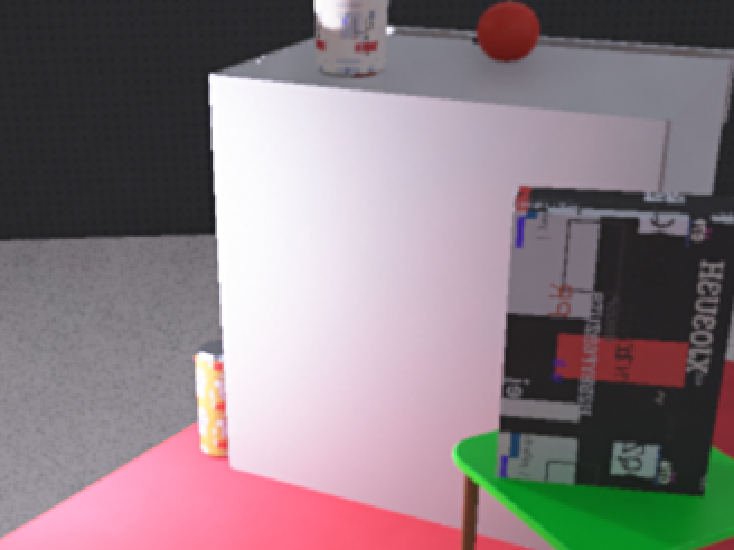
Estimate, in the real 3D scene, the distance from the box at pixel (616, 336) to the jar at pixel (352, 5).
~0.47 metres.
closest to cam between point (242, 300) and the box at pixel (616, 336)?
The box at pixel (616, 336).
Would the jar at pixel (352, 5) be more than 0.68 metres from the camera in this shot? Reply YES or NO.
YES.
